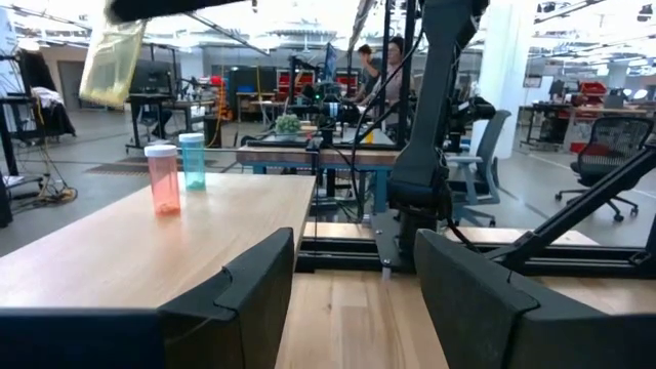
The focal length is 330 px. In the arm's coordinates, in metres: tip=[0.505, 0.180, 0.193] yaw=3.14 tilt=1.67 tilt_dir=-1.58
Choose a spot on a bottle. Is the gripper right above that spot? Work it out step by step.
Bottle: pixel (160, 153)
Going straight down, the gripper lands: below the picture
Gap right in the picture ≈ -0.157 m
Gap up in the picture ≈ 0.183 m
Picture right, in the arm's axes = (cos(yaw), sin(yaw)) = (cos(3.14), sin(3.14)) = (-1.000, 0.002)
Picture up, in the arm's axes = (-sin(yaw), cos(yaw)) = (-0.002, -1.000)
Move = gap right × picture right + gap up × picture up = -0.157 × (-1.000, 0.002) + 0.183 × (-0.002, -1.000) = (0.157, -0.183) m
New position = tip + move = (0.505, 0.180) + (0.157, -0.183) = (0.662, -0.003) m
Distance to move = √(0.157² + (-0.183)²) = 0.241 m
Lined up (within 0.02 m)? 0.241 ≥ 0.02, so no
